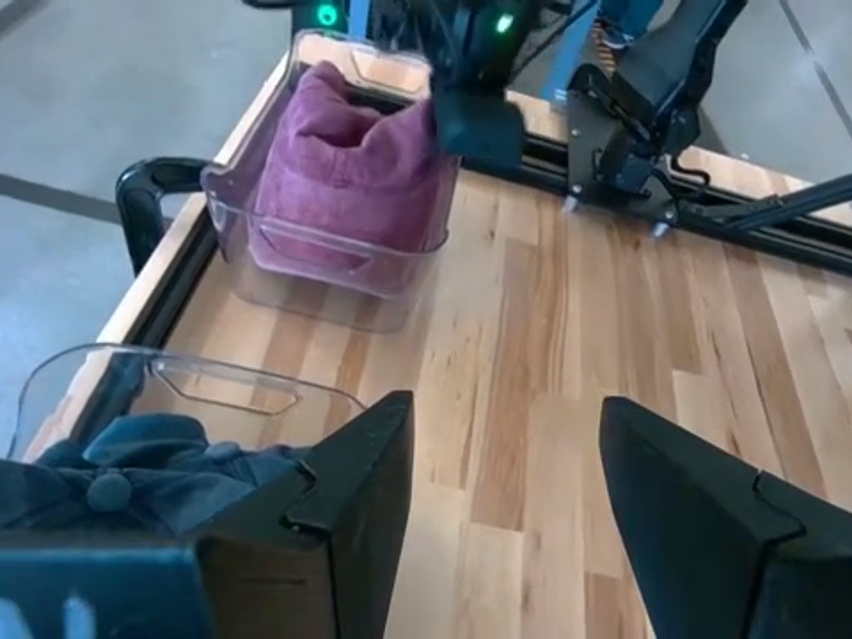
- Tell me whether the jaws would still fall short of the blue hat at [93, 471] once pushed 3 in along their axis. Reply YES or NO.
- YES
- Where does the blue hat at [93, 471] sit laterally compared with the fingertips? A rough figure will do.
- 7 in to the left
